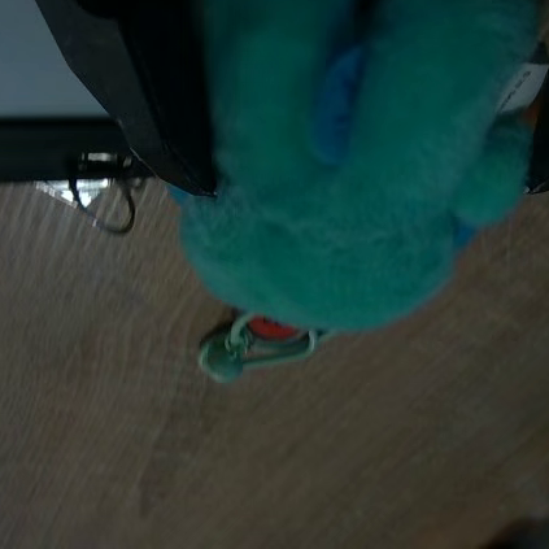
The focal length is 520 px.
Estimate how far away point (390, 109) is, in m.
0.081
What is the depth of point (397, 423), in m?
0.262
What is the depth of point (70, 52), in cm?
6.7
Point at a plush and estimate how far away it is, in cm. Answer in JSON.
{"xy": [365, 152], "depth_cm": 8.5}
